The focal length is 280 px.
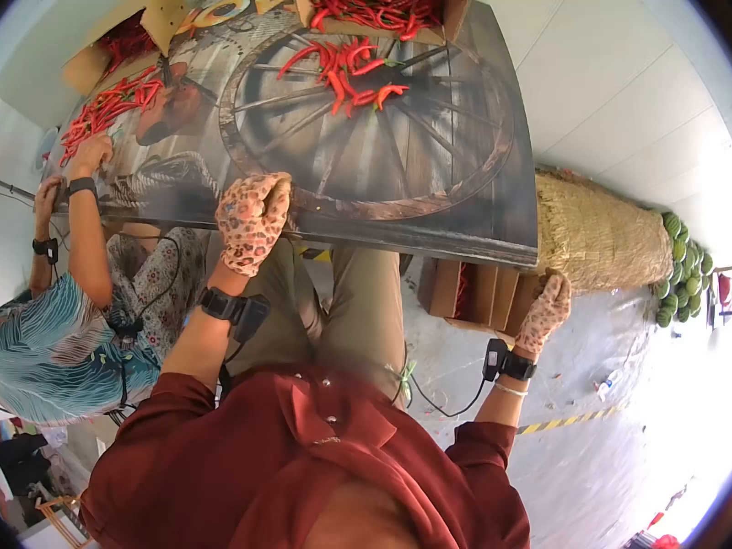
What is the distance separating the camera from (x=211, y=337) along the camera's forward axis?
32.9 cm

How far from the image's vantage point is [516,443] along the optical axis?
3.442 feet

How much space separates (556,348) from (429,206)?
1.177 meters

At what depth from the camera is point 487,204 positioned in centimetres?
36.0

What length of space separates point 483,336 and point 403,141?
93.0 centimetres

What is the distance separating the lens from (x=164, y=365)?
0.295 m

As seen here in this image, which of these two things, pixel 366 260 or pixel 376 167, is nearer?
pixel 376 167

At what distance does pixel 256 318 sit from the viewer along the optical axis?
35.5cm

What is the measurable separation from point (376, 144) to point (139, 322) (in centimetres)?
59.7

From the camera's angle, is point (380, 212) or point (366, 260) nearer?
point (380, 212)

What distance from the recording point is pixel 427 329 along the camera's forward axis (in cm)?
107.2

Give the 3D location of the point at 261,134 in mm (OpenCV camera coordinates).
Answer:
(-153, -207, 358)

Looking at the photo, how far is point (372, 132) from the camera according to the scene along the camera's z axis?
14.29 inches

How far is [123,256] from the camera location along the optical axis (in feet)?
1.978

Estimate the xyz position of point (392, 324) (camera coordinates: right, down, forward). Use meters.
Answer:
(0.048, 0.089, 0.502)

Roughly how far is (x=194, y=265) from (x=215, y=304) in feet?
1.208

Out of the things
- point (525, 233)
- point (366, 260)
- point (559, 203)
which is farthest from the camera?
point (559, 203)

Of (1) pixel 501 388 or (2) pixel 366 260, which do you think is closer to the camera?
(1) pixel 501 388

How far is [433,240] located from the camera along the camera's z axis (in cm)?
35.7

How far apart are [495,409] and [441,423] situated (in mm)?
778

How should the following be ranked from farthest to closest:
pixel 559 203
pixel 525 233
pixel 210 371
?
pixel 559 203
pixel 525 233
pixel 210 371

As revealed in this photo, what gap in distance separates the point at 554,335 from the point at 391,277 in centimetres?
104.6

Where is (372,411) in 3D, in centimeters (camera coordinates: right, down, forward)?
(0.8, 13.6, 25.6)
